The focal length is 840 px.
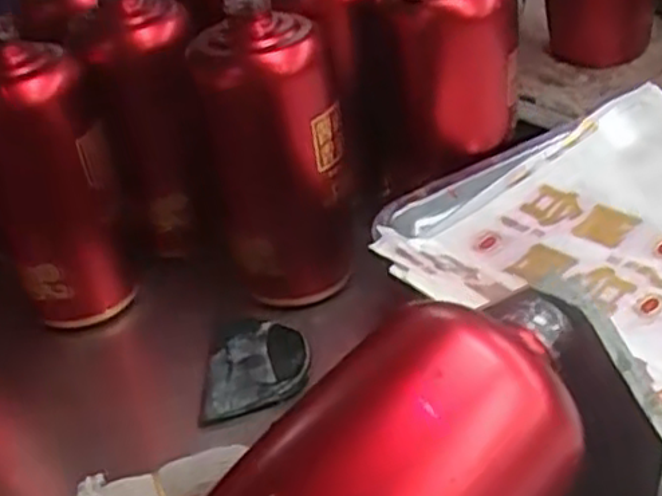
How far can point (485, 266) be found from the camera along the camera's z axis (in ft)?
1.454

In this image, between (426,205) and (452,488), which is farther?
(426,205)

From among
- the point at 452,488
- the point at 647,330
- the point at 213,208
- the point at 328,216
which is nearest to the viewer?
the point at 452,488

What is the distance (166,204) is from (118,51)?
0.330 ft

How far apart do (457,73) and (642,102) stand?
12.8 cm

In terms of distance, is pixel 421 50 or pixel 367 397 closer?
pixel 367 397

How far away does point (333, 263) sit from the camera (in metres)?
0.511

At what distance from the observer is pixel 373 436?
0.260 metres

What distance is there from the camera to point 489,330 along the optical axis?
0.926 feet

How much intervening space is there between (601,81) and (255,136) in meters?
0.320

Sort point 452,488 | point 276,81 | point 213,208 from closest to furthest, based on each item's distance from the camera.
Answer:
point 452,488
point 276,81
point 213,208

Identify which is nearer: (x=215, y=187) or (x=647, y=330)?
(x=647, y=330)

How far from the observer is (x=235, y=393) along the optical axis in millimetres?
453

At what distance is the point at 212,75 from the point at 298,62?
0.048 m

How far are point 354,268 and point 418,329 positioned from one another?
235mm

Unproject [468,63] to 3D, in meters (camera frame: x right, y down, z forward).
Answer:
(0.081, -0.109, 0.501)

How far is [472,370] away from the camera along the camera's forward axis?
0.273 metres

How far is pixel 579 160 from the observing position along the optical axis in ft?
1.678

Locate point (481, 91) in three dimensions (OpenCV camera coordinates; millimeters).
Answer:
(90, -94, 509)

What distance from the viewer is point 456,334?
10.88 inches

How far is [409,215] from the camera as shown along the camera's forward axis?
1.552 feet

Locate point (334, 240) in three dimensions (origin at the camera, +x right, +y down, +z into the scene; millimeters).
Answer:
(2, -4, 504)

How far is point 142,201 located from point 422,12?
0.690 feet
